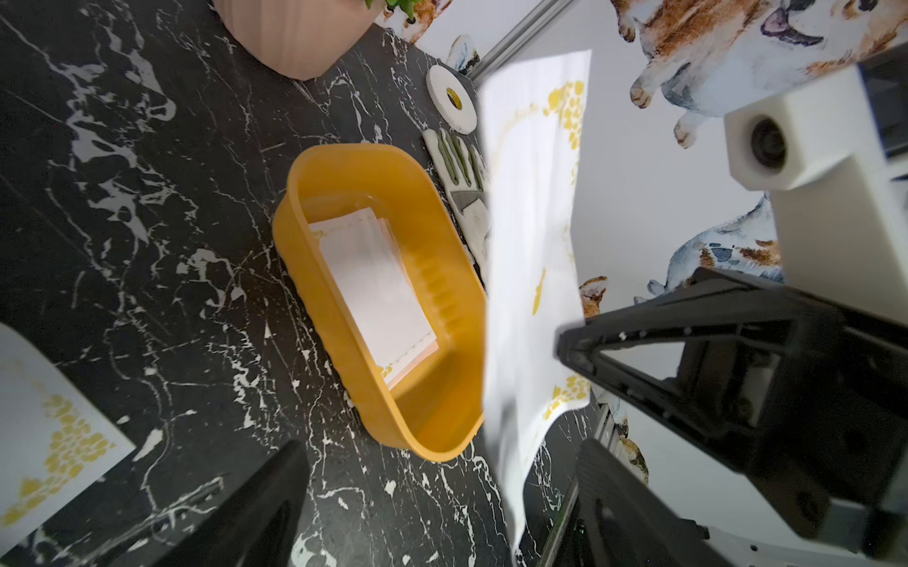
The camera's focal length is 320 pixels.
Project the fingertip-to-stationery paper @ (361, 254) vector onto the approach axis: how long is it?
about 19.8 centimetres
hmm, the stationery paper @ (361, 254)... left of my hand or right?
left
